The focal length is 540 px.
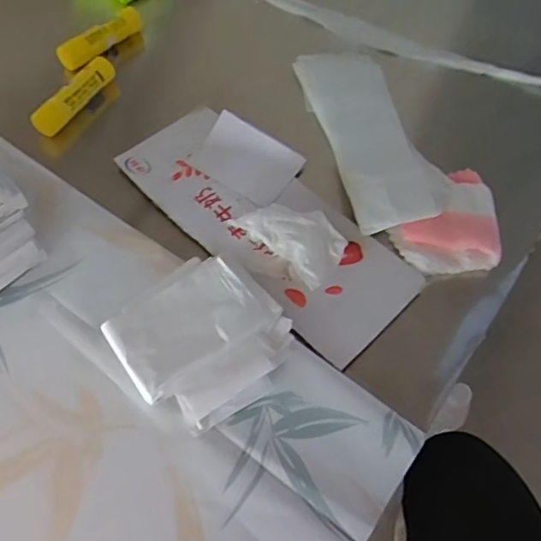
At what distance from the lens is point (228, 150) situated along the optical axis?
60.5 centimetres

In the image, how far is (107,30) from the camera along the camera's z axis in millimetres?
673

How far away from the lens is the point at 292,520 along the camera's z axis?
41.8 cm

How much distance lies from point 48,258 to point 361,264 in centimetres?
30.4

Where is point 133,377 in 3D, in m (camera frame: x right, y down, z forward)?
(-0.115, 0.091, 0.456)

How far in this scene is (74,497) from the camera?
41.4cm

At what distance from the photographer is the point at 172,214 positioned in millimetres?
563

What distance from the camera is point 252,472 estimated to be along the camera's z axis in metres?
0.433

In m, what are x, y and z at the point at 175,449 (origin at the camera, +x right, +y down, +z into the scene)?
(-0.077, 0.144, 0.435)

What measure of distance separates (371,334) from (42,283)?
0.311 m

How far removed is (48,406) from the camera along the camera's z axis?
0.451m

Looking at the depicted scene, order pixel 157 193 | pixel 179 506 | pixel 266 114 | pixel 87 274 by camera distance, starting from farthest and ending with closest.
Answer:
pixel 266 114 → pixel 157 193 → pixel 87 274 → pixel 179 506

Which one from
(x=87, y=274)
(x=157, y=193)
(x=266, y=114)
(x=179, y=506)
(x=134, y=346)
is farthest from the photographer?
(x=266, y=114)

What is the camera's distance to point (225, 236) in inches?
21.76

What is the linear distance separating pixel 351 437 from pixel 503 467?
149mm

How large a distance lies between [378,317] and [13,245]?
0.337m

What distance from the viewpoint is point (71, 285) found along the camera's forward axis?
0.505 metres

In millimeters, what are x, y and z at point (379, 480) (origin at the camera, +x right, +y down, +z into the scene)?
(88, 169, 436)

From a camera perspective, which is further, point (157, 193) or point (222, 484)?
point (157, 193)

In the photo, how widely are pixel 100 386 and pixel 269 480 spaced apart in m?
0.162

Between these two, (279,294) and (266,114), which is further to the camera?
(266,114)

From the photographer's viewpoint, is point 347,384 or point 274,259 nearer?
point 347,384

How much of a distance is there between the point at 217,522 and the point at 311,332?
18.2 centimetres
